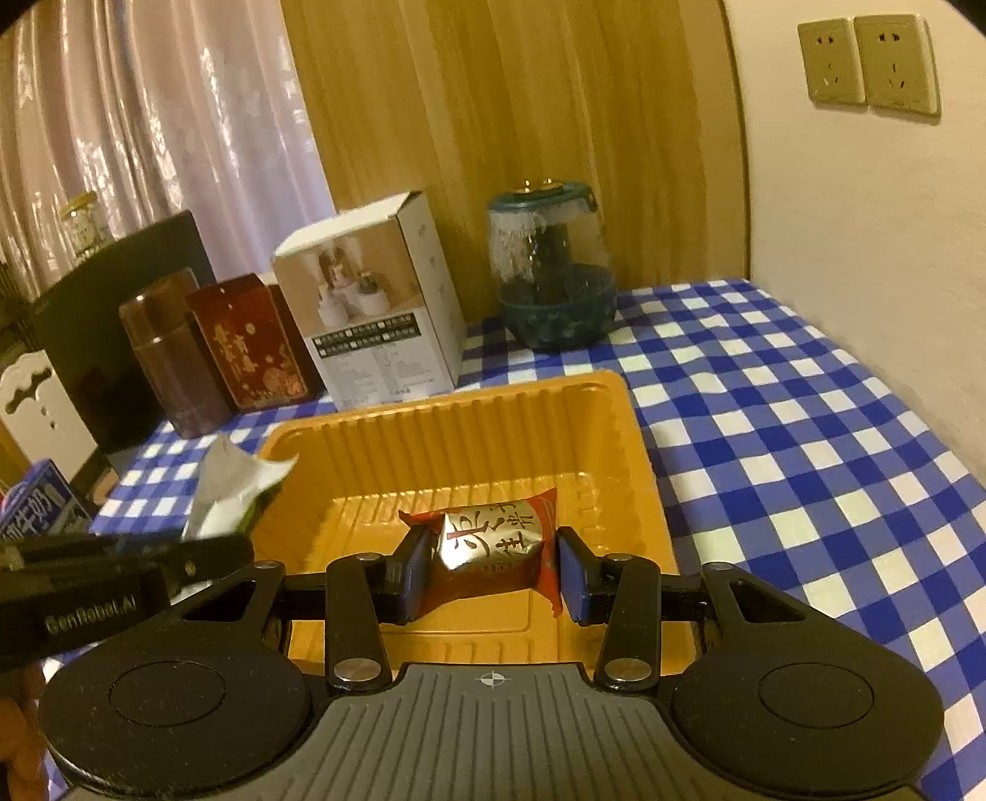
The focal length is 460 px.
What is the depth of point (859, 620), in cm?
17.4
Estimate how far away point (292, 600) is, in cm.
8.2
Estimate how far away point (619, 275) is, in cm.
53.8
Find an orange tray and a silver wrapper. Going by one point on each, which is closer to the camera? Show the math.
Orange tray: pixel (487, 446), depth ≈ 32.3 cm
Silver wrapper: pixel (491, 538), depth ≈ 13.3 cm
Compare the depths: 13.3 < 32.3
Answer: silver wrapper
